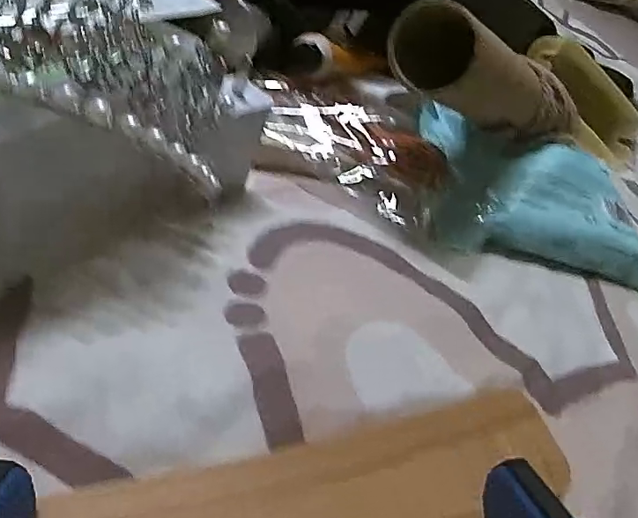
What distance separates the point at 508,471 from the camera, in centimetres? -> 10.2 centimetres
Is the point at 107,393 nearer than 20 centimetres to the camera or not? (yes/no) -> yes
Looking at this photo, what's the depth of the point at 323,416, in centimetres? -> 15.0 centimetres
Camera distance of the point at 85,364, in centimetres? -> 13.8 centimetres
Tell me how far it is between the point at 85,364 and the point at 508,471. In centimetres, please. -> 11.2 centimetres
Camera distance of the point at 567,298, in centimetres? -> 23.6 centimetres
